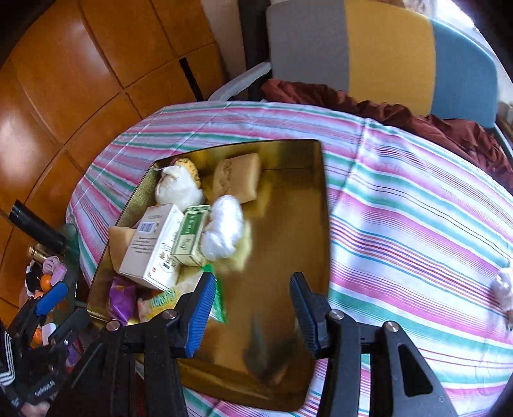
### With columns numbered from the right edge, is the column shift that would bring the white box near x=151, y=244 to the centre positive or negative?
Negative

### Would turning the camera right reduce the error in centring the white box near x=151, y=244?
No

